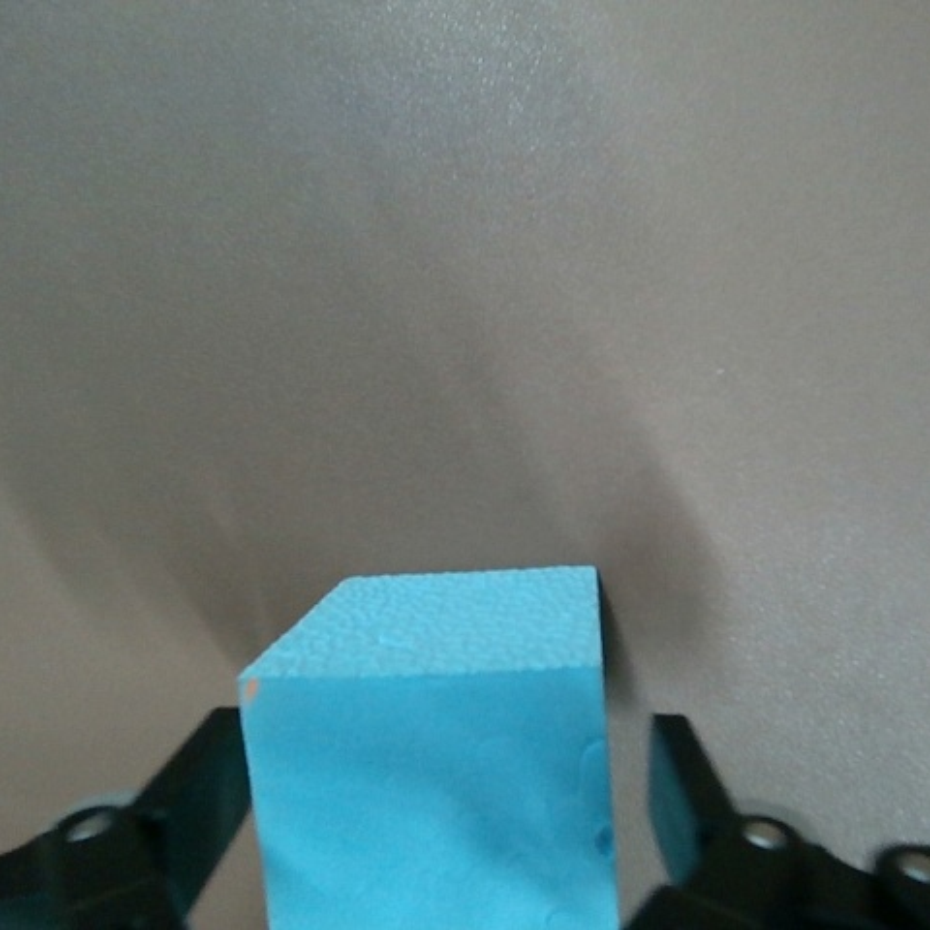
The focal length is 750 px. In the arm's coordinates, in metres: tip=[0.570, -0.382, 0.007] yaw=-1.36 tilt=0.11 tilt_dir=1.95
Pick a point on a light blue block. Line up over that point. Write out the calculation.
Light blue block: pixel (429, 756)
Going straight down, the gripper lands at: (451, 757)
Gap right in the picture ≈ 0.005 m (measured in the arm's xy plane; from this camera angle, the point appears left of the landing spot)
Gap up in the picture ≈ 0.022 m
Picture right, in the arm's axes = (cos(yaw), sin(yaw)) = (cos(-1.36), sin(-1.36)) = (0.209, -0.978)
Picture up, in the arm's axes = (-sin(yaw), cos(yaw)) = (0.978, 0.209)
Move = gap right × picture right + gap up × picture up = 0.005 × (0.209, -0.978) + 0.022 × (0.978, 0.209) = (0.023, 0.000) m
New position = tip + move = (0.570, -0.382) + (0.023, 0.000) = (0.593, -0.382) m
Length of the move = √(0.023² + 0.000²) = 0.023 m
Lined up already (within 0.02 m)? 0.023 ≥ 0.02, so no
